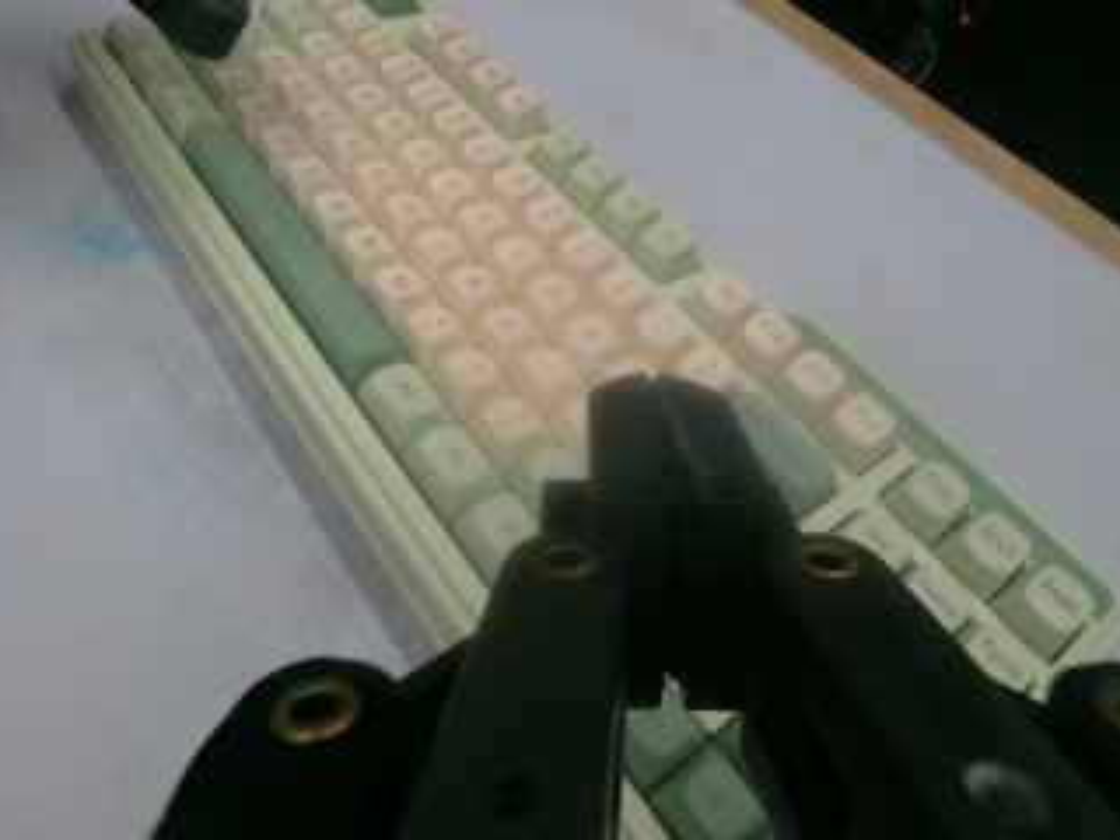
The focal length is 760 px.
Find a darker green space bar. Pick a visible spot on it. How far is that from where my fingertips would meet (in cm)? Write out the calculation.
Where the fingertips would meet: pixel (650, 464), depth ≈ 11.2 cm
Darker green space bar: pixel (351, 337), depth ≈ 20.3 cm
Forward = object depth - fingertip depth = 20.3 - 11.2 = 9.1 cm
Right of the fingertips ≈ -7.2 cm
Down from the fingertips ≈ -2.8 cm
Distance = sqrt(forward^2 + right^2 + down^2) = sqrt(9.1^2 + (-7.2)^2 + (-2.8)^2) = 11.9 cm
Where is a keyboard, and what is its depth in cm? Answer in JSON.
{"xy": [449, 271], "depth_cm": 22.9}
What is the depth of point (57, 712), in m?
0.16
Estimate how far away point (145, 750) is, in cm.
15.6
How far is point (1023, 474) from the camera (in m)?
0.27
